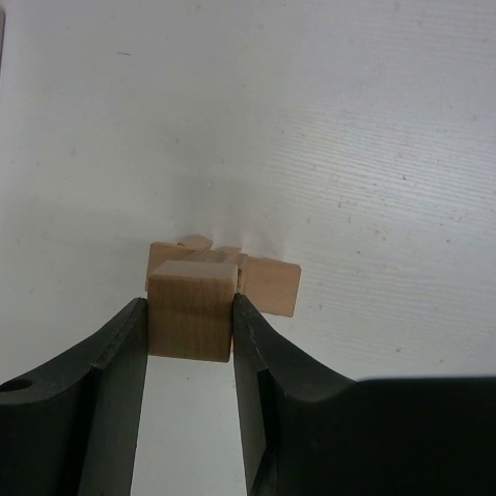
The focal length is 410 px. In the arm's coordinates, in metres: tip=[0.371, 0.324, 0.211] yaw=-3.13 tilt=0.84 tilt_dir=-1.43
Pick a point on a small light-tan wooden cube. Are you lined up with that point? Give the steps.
Small light-tan wooden cube: pixel (190, 293)
Where the gripper would land if lowered straight down: (191, 305)
Offset right in the picture ≈ 0.001 m
Offset up in the picture ≈ 0.006 m
Picture right, in the arm's axes = (cos(yaw), sin(yaw)) = (cos(-3.13), sin(-3.13)) = (-1.000, -0.012)
Picture up, in the arm's axes = (-sin(yaw), cos(yaw)) = (0.012, -1.000)
Move = offset right * picture right + offset up * picture up = 0.001 * (-1.000, -0.012) + 0.006 * (0.012, -1.000) = (-0.001, -0.006) m
Target = tip + move = (0.371, 0.324) + (-0.001, -0.006) = (0.370, 0.318) m
Length of the move = sqrt((-0.001)^2 + (-0.006)^2) = 0.006 m
Lined up (within 0.02 m)? 0.006 < 0.02, so yes
